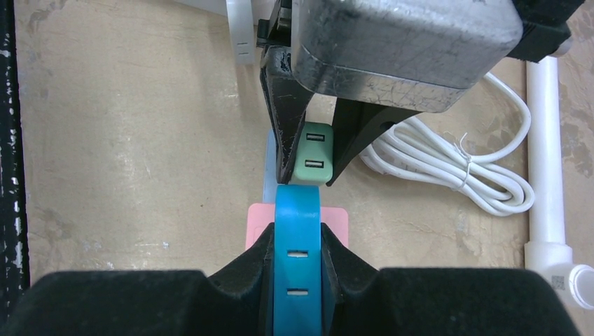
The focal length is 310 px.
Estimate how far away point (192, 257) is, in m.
0.242
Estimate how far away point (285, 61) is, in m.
0.121
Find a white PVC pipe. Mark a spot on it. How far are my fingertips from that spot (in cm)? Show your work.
Where the fingertips would meet: at (298, 226), depth ≈ 14.8 cm
White PVC pipe: at (547, 252), depth ≈ 25.9 cm
Ahead = object depth − fingertip depth = 25.9 − 14.8 = 11.1 cm
Right of the fingertips ≈ 21.2 cm
Down from the fingertips ≈ 4.3 cm
Total distance = √(ahead² + right² + down²) = √(11.1² + 21.2² + 4.3²) = 24.3 cm
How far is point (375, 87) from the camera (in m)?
0.065
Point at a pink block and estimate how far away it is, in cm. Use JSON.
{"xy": [260, 211], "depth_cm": 17.4}
